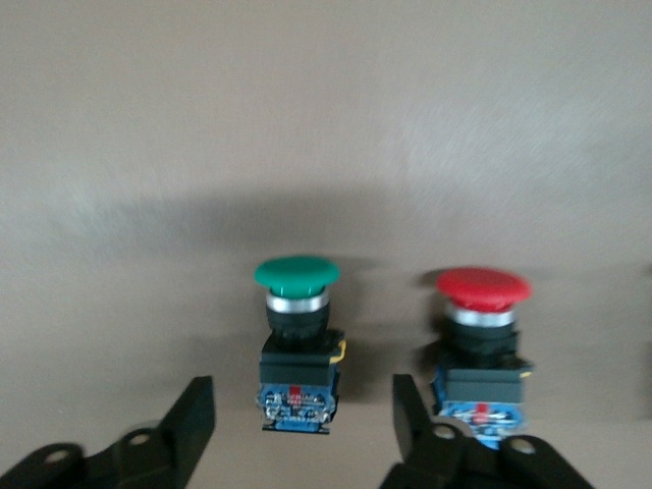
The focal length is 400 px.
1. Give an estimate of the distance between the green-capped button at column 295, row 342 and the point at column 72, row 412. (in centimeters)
15.4
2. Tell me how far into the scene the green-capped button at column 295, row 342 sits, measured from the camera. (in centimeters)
17.8
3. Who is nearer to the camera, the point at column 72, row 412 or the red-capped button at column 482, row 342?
red-capped button at column 482, row 342
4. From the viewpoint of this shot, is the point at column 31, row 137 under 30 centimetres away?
Yes
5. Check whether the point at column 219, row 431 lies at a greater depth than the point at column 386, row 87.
Yes
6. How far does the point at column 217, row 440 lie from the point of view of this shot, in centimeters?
22.1
